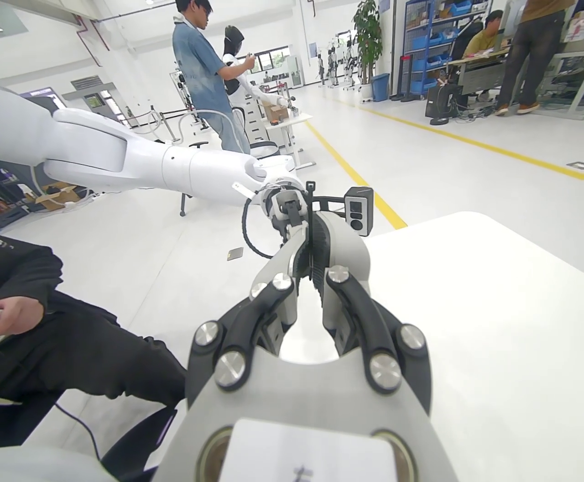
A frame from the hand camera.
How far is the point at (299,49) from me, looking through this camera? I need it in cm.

565.3 cm or so.

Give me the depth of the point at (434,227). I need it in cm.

I'd say 55.7 cm.

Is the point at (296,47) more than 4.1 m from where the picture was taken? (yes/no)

yes

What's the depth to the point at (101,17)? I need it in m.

Estimated at 4.688 m.

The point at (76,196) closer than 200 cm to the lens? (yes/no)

no

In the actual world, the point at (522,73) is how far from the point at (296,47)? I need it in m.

Straight line: 5.303 m.

